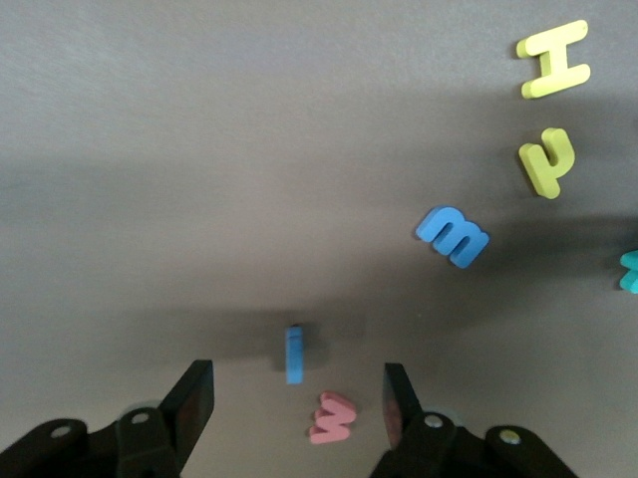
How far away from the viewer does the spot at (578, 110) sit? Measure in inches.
8
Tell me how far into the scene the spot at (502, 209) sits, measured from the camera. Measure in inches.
9
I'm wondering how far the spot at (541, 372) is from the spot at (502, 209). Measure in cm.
12
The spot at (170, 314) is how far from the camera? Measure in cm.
22
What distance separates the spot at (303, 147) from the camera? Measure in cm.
20
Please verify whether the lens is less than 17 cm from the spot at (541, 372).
no
